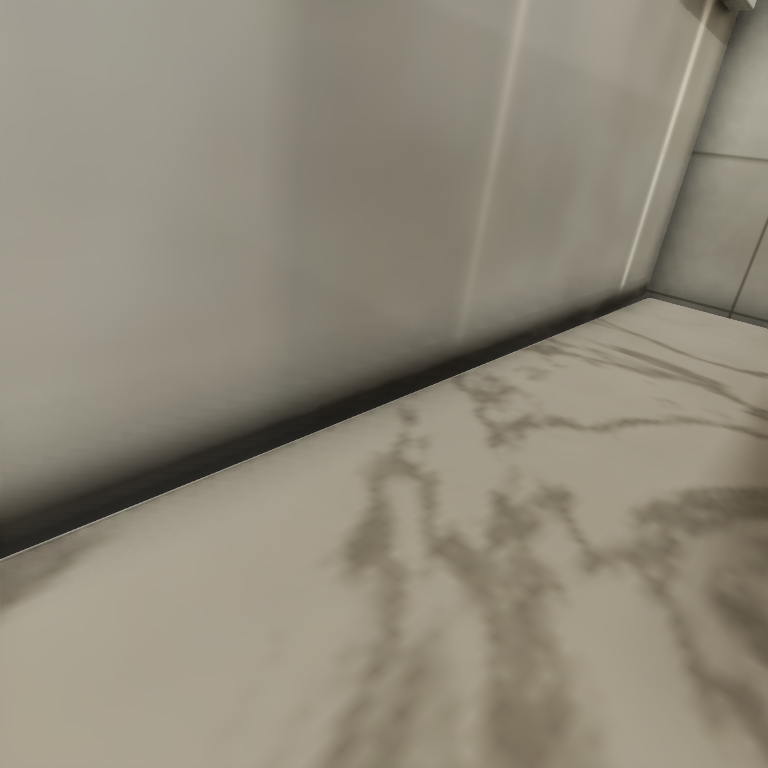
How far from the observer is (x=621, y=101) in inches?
15.82

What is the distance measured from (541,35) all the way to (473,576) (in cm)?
28.5

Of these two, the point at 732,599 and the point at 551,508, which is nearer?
the point at 732,599

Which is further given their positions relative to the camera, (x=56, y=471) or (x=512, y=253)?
(x=512, y=253)

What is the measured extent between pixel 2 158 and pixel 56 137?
0.58 inches

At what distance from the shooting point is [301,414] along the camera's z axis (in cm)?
26.1

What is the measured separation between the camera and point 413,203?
0.27 m

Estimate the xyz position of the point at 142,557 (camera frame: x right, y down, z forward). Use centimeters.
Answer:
(-7.5, 5.4, 16.9)

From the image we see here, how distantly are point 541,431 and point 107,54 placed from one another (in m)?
0.23

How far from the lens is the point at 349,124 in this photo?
0.719ft

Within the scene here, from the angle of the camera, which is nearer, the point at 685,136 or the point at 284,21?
the point at 284,21

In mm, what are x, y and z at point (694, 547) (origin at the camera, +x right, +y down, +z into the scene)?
(119, 62, 208)

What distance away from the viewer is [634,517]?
221 millimetres

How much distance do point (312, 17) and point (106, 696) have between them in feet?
0.71

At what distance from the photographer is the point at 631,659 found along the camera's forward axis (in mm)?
157

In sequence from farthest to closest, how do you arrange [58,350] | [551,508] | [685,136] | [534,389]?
[685,136], [534,389], [551,508], [58,350]

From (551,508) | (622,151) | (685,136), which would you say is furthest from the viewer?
(685,136)

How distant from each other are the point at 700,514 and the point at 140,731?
0.712 feet

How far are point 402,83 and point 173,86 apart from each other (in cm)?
10.7

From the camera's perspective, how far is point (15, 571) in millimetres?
159

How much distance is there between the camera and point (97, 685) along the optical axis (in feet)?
0.43

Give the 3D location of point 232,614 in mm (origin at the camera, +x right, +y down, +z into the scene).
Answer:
(-43, 65, 154)

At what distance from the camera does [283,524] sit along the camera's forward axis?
0.19 meters
